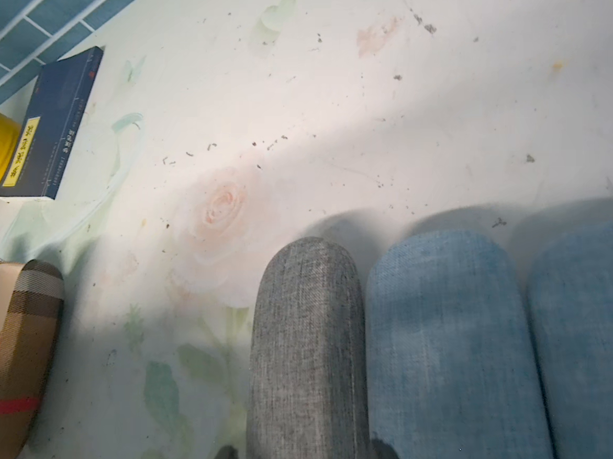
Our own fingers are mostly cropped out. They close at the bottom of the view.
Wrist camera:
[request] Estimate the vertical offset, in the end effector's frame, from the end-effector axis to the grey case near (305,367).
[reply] 0.8 inches down
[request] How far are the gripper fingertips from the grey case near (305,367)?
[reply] 2.3 inches
